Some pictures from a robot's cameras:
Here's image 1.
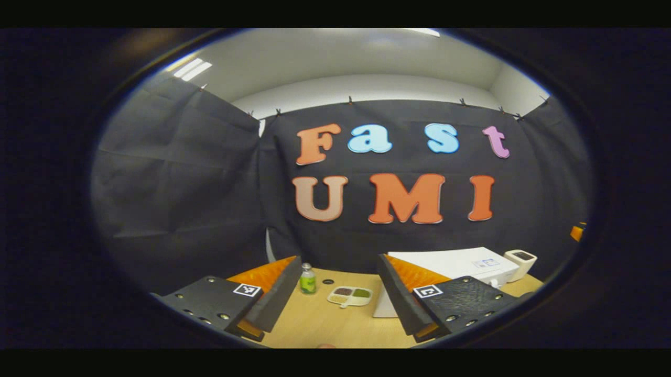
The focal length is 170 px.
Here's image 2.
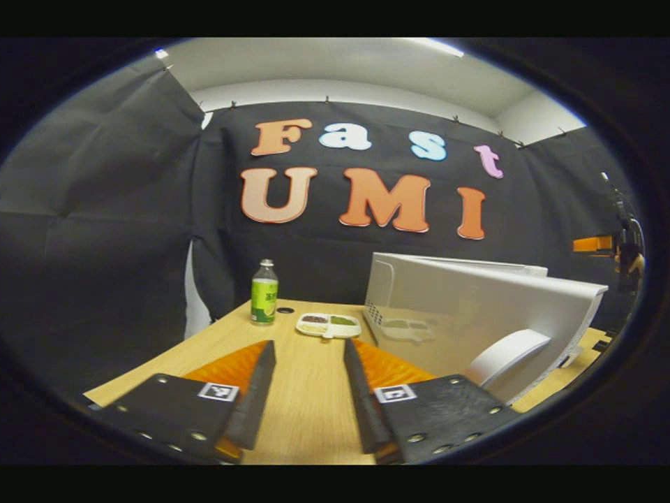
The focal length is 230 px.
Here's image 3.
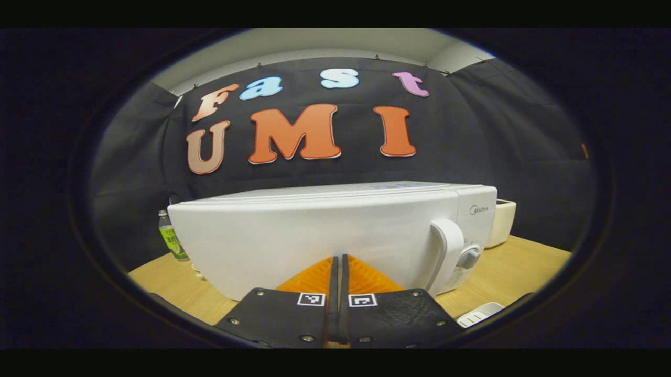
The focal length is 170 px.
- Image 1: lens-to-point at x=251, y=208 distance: 100.4 cm.
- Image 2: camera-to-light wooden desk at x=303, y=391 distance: 26.8 cm.
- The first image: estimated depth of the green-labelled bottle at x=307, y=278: 61.5 cm.
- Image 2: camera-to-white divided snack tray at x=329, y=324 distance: 57.3 cm.
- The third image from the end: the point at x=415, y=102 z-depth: 79.4 cm.
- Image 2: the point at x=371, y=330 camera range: 57.9 cm.
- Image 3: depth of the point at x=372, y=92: 58.2 cm.
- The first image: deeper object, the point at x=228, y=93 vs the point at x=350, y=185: The point at x=228, y=93.
